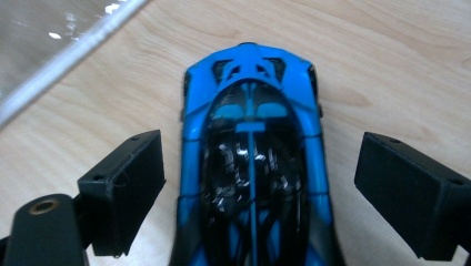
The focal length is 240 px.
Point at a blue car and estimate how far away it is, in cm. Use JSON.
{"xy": [256, 221], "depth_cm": 7.9}
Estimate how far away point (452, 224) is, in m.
0.06
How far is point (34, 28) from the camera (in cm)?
17.8
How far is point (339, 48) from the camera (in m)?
0.15
